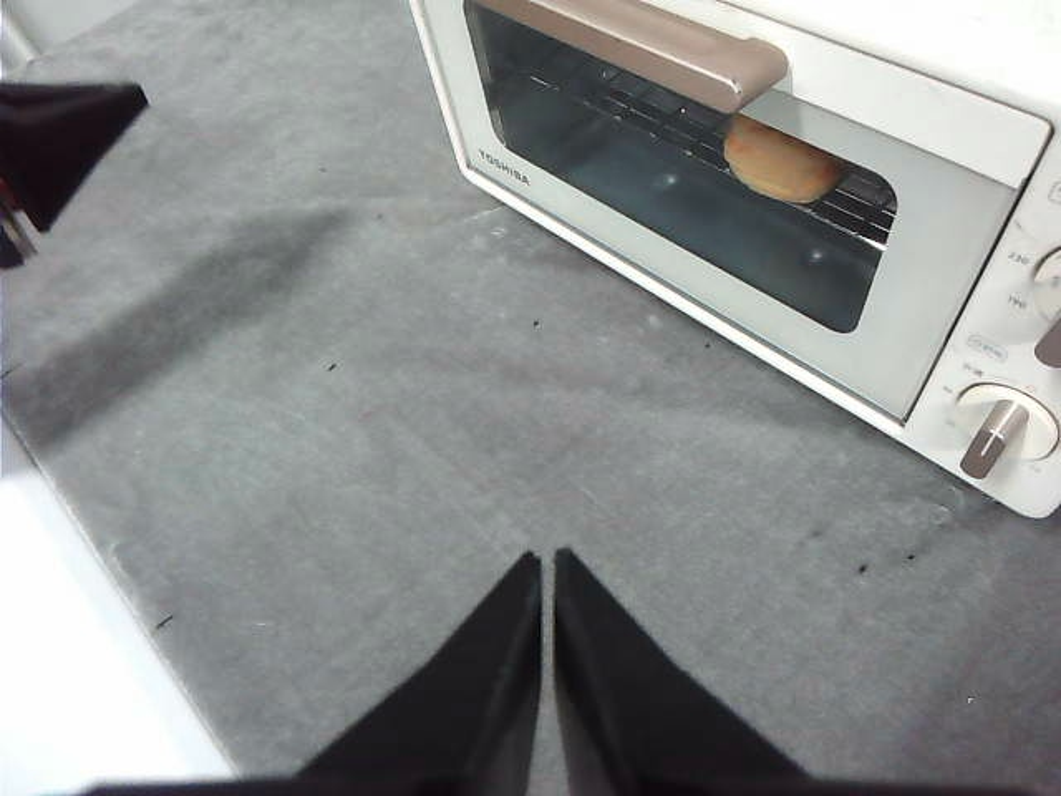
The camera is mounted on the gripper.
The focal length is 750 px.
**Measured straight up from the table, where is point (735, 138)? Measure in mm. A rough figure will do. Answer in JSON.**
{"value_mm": 129}

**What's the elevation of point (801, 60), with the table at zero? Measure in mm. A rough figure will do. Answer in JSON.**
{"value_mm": 188}

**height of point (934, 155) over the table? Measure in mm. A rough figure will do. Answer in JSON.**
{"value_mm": 173}

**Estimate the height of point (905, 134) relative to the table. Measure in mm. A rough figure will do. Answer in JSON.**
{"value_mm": 178}

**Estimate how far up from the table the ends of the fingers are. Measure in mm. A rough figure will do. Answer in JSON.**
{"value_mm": 224}

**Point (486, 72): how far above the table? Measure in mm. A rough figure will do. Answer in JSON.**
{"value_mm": 102}

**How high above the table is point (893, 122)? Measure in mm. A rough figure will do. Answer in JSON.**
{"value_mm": 180}

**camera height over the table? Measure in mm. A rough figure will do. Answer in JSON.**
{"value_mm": 343}

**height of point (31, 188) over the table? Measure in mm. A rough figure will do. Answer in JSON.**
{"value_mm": 125}

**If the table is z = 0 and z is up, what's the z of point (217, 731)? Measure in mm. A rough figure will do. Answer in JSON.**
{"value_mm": 0}

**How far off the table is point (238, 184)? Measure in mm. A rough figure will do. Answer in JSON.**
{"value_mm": 0}

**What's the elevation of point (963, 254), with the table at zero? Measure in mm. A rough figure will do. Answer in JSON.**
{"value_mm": 142}

